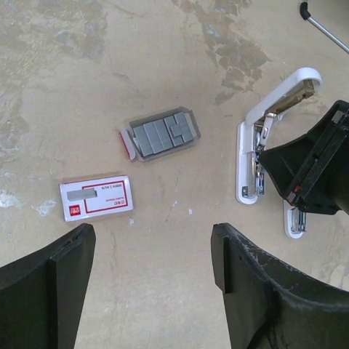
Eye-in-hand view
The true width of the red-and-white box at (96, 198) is 37 mm.
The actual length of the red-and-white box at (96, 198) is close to 68 mm.
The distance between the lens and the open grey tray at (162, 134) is 352 mm.
